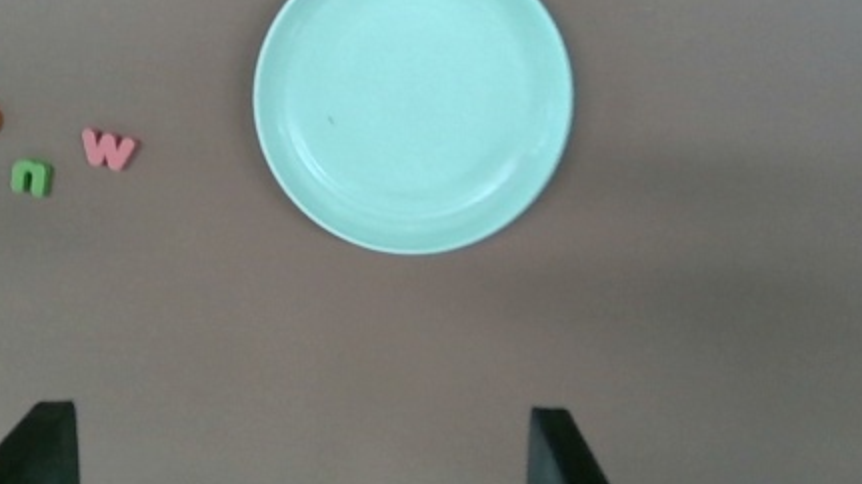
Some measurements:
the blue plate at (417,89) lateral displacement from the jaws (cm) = 5.0 to the right
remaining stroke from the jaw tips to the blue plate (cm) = 35.0
